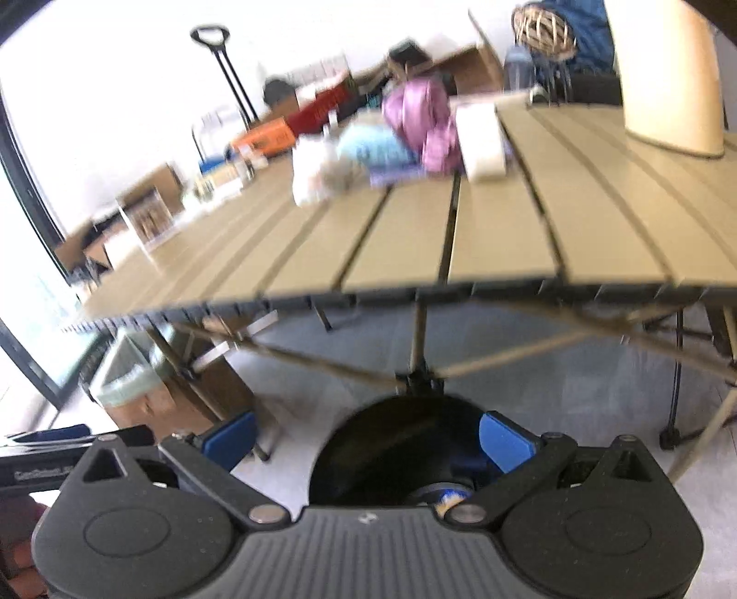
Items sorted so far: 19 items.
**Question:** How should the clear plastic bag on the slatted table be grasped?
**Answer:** Gently, by its gathered material.

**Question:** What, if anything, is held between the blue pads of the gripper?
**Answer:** Nothing.

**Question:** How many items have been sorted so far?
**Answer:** So far, 19 items have been sorted.

**Question:** Checking: how far is the black round bin seen at (x=392, y=437) from my camera right now?
**Answer:** Depth: 43.6 cm.

**Question:** Can you tell if the spot at (x=630, y=243) is closer to the camera than the spot at (x=204, y=96)? True or false?
**Answer:** True.

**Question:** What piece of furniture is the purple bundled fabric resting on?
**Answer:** The slatted table.

